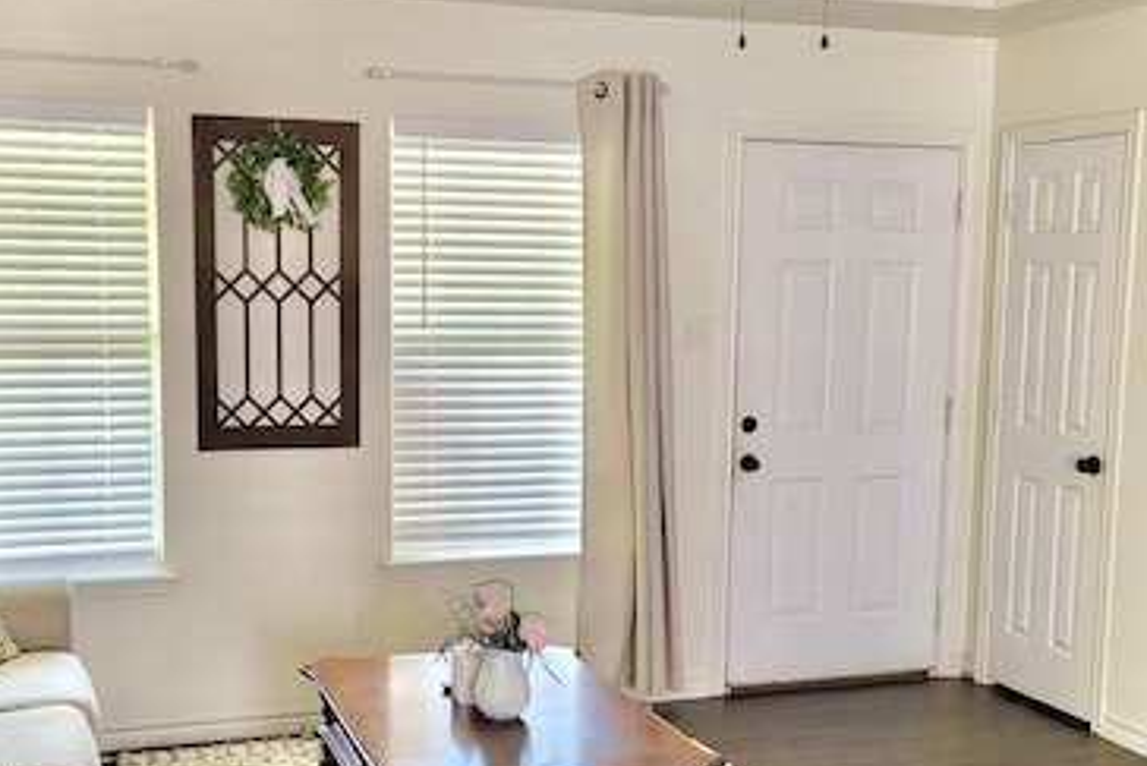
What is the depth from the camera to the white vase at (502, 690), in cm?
369.9
